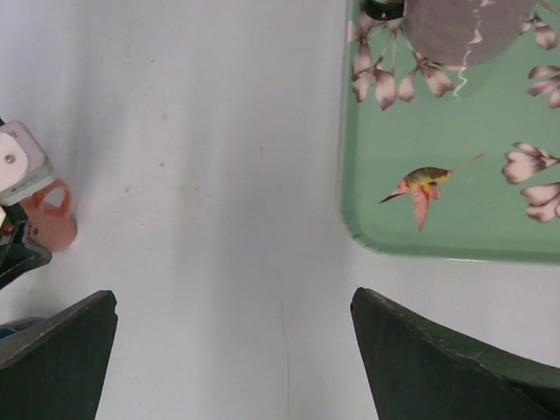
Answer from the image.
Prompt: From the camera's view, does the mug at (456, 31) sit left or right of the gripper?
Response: right

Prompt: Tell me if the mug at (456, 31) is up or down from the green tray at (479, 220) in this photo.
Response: up

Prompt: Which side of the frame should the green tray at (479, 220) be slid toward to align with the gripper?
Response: left

